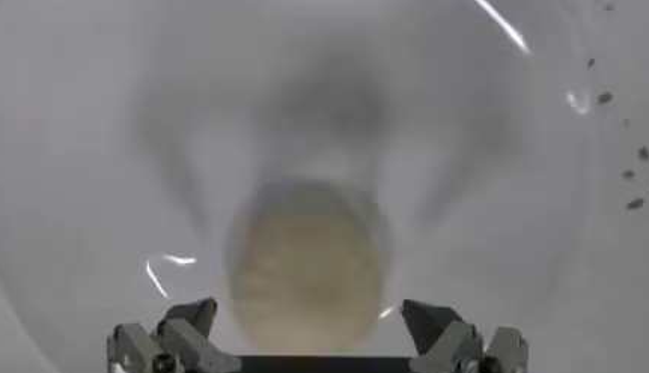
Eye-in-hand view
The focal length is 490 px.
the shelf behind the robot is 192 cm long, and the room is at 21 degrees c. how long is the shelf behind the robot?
the shelf behind the robot is 192 cm long.
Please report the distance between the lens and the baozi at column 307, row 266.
0.27 m
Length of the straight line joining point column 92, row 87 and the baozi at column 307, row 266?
0.15 m
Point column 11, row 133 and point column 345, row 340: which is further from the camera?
point column 345, row 340
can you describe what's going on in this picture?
a gripper's two jaws are poised over a shiny, pale, round surface, with a blurry beige round thing between them. soft grey shadows fall across the surface, and there are a few bright glints on it. some small dark specks are scattered along the right side.
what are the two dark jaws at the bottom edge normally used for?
gripping and picking things up
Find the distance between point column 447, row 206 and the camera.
0.28 m
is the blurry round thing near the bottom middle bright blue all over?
no, it's beige, not blue
